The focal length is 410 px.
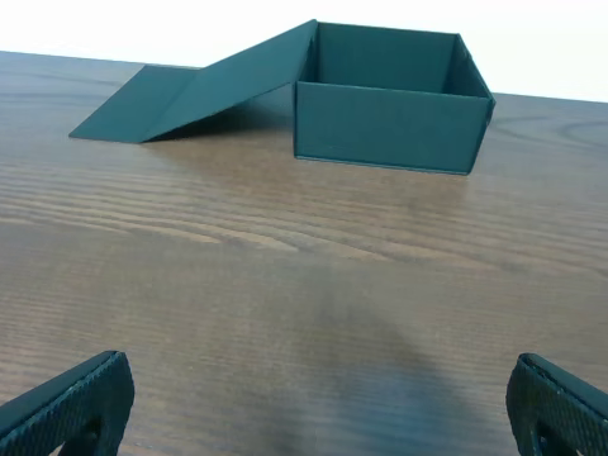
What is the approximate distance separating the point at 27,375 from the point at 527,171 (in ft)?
1.51

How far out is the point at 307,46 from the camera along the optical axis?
0.44 meters

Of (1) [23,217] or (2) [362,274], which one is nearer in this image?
(2) [362,274]

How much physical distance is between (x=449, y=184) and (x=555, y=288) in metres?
0.14

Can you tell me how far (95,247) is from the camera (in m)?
0.33

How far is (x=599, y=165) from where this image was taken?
1.435 ft

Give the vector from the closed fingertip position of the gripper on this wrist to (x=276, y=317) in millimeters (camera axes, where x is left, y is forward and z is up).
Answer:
(20, 186, -27)

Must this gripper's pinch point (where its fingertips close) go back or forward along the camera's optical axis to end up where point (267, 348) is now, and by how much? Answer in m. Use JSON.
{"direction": "forward", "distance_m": 0.168}

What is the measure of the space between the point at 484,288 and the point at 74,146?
417mm

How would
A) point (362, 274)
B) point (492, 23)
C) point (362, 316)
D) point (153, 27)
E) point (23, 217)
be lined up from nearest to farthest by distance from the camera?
point (362, 316), point (362, 274), point (23, 217), point (492, 23), point (153, 27)

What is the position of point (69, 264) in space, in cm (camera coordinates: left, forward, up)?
(17.5, 31.1, -2.7)

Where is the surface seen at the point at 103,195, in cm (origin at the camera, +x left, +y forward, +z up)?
(18.0, 37.3, 2.9)

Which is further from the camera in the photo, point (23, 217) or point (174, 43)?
point (174, 43)

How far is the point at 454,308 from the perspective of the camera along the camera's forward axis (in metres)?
0.29

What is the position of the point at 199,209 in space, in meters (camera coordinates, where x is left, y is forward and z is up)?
(0.091, 0.363, 0.016)

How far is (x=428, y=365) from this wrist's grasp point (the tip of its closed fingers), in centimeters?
18.6

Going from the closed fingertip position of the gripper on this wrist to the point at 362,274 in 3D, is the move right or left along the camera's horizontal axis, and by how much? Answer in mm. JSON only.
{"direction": "right", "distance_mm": 43}

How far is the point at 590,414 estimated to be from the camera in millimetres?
65

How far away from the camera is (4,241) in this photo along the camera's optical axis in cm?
32.8

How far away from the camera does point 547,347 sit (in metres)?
0.27

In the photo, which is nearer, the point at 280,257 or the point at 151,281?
the point at 151,281

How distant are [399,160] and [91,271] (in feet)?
0.96

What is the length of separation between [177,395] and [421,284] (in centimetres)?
18.2

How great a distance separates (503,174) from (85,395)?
0.43m

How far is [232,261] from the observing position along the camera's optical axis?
318 mm

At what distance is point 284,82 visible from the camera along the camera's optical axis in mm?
383

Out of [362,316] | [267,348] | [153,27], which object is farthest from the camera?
[153,27]
